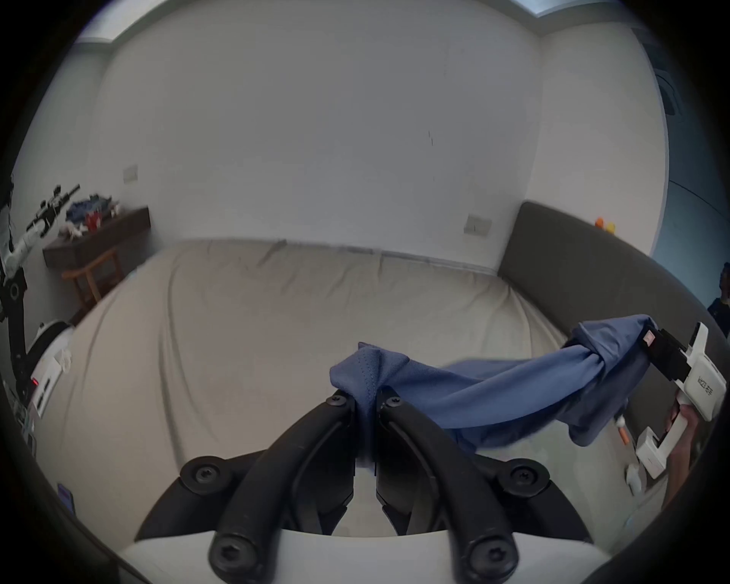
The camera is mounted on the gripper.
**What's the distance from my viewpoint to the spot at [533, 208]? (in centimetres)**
88.3 centimetres

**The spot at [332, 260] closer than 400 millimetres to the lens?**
nope

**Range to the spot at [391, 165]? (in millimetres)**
899 millimetres

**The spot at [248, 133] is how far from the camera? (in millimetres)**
743 millimetres

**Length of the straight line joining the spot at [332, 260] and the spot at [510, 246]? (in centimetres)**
103.6 centimetres

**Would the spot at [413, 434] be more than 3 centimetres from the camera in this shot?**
yep

